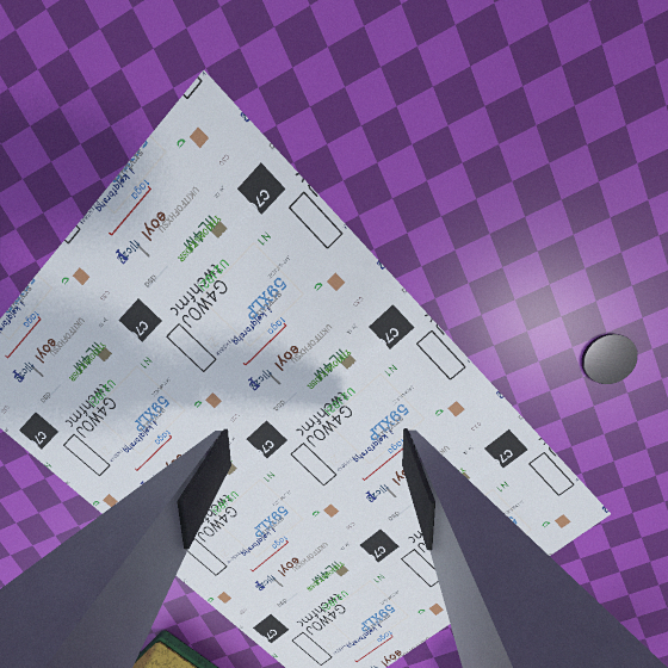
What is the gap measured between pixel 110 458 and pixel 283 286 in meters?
0.14

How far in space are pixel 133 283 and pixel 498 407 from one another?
0.19 metres

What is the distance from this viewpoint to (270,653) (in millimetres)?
210

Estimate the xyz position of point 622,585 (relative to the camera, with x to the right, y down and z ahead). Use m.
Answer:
(0.163, 0.142, 0.191)

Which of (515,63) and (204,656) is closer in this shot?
(515,63)

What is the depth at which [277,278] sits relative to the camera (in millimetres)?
163

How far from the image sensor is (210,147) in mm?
153

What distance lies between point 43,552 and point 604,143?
0.36 meters

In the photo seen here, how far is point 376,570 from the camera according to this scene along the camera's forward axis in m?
0.20

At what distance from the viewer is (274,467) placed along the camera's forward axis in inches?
7.24

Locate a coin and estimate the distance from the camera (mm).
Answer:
(610, 358), 163 mm

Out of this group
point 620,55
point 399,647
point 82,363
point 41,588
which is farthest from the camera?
point 399,647

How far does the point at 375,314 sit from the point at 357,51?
0.11 m

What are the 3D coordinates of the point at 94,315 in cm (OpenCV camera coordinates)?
(-12.1, -0.9, 17.1)

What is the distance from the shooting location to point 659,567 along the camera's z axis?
187 mm

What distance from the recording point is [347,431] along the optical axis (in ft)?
0.58

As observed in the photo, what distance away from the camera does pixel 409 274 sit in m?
0.16

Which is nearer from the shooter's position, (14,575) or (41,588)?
(41,588)
